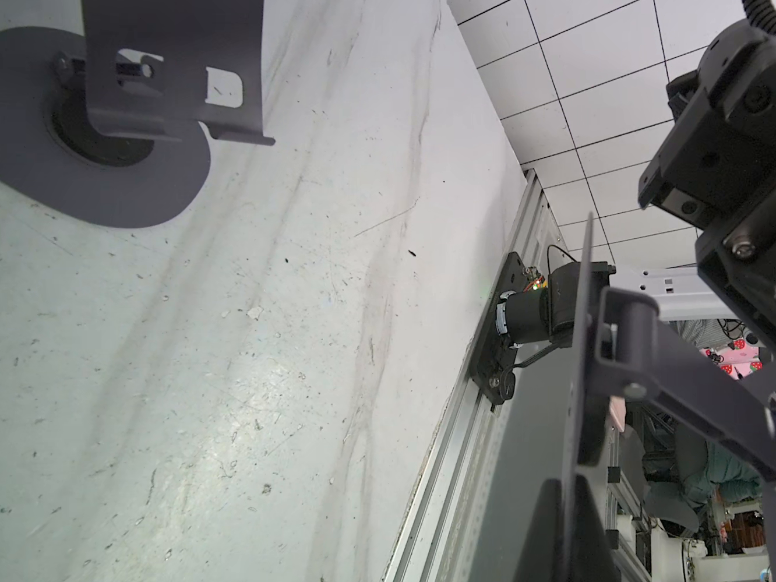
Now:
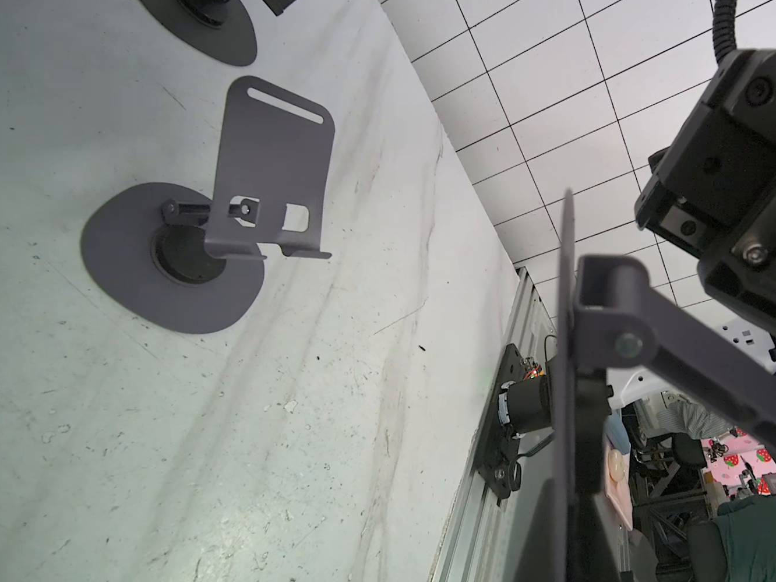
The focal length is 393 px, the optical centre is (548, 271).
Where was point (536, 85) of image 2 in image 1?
out of view
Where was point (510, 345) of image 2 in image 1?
[512, 253]
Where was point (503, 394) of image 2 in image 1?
[502, 304]
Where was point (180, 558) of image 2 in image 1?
[131, 469]
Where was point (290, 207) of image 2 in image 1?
[212, 72]
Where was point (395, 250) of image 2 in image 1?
[381, 141]
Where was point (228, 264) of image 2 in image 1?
[156, 145]
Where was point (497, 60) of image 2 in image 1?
out of view
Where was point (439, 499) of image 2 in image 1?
[429, 405]
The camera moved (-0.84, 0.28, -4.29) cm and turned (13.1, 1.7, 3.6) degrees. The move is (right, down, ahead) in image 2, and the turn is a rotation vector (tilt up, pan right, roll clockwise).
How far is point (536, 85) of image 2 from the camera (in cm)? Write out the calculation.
Same point in image 1: out of view, so can't triangulate
Estimated depth ~ 61.5 cm
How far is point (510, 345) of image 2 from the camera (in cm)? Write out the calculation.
Same point in image 1: (512, 253)
Lens distortion: small
Corrected for the turn = (512, 253) rotated by (-13.1, -1.7, -3.6) degrees = (501, 346)
Parallax in x = 501 - 510 = -9 px, too small to triangulate
Estimated depth ~ 58.2 cm
